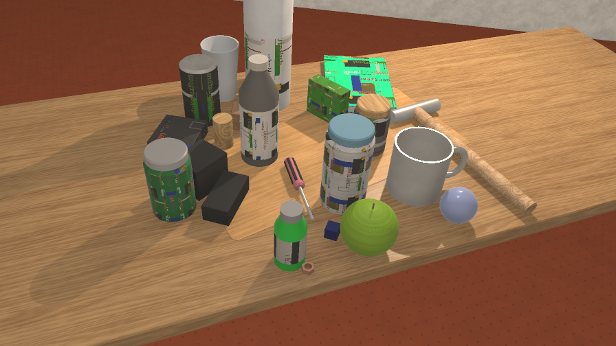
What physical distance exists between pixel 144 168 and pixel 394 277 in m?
1.258

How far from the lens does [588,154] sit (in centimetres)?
95.5

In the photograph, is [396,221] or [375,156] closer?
[396,221]

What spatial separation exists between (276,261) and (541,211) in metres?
0.442

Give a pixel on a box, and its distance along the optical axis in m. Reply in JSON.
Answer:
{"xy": [225, 198], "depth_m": 0.773}

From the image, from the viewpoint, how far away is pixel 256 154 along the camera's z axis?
86.1 cm

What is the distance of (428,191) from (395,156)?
0.248 ft

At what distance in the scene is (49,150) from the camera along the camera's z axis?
883 millimetres

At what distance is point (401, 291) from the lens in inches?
68.87

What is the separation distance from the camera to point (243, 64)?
285.3 cm

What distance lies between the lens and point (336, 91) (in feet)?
3.073

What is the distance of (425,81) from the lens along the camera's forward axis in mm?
1127

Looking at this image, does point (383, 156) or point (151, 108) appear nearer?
point (383, 156)

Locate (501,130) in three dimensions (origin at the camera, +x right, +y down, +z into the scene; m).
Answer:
(0.377, -0.084, 1.001)

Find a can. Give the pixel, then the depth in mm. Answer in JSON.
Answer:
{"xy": [200, 87], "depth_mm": 892}

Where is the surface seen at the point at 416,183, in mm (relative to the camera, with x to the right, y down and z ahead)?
(167, 16, 794)

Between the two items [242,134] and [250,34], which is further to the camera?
[250,34]

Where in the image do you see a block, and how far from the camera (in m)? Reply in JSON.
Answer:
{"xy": [332, 231], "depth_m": 0.750}

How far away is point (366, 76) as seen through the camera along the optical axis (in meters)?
1.097

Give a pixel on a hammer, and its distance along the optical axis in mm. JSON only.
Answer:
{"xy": [474, 159], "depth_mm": 888}

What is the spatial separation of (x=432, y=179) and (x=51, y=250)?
56.4 centimetres
